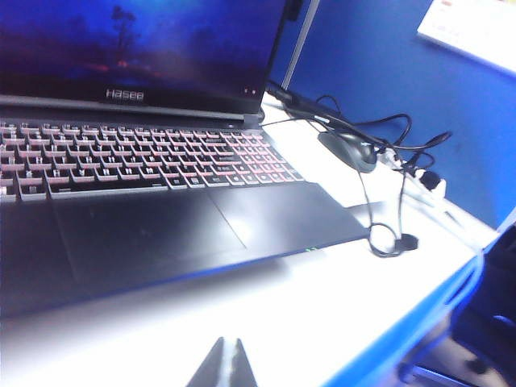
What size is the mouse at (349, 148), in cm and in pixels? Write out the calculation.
Real size ≈ 9.9 cm
Edges: (323, 132), (375, 164)
Apparent size = √((375 - 323)² + (164 - 132)²) = 61 px
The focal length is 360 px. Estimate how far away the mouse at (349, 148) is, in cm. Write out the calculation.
Distance = focal length · real size / apparent size = 360 · 9.9 / 61 = 58.4 cm
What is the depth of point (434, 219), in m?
0.61
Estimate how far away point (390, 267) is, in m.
0.45
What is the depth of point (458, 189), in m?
0.70
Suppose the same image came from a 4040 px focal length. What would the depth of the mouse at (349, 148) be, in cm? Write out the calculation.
Distance = focal length · real size / apparent size = 4040 · 9.9 / 61 = 655.7 cm
